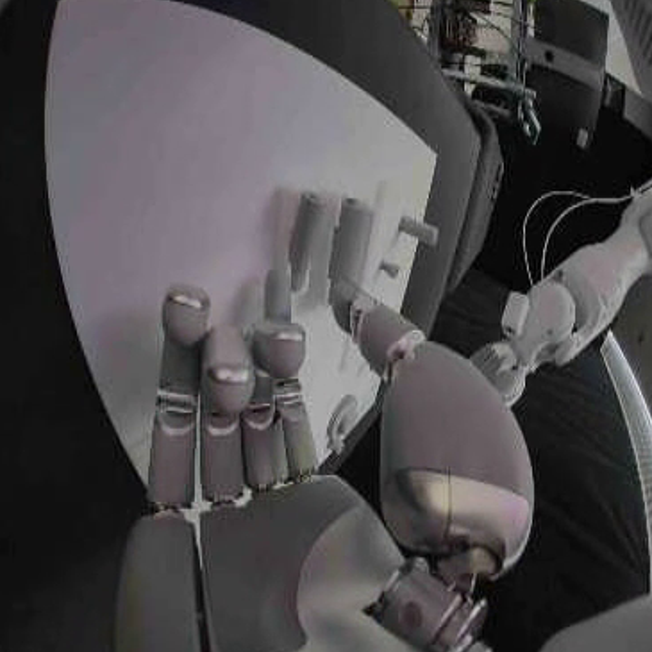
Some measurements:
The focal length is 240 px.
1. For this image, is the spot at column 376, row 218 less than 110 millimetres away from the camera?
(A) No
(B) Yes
A
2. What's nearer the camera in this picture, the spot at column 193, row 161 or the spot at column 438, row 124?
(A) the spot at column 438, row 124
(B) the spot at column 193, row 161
B
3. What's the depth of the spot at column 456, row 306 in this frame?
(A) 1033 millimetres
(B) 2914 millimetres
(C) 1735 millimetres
C
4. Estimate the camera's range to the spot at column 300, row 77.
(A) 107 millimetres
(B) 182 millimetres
A
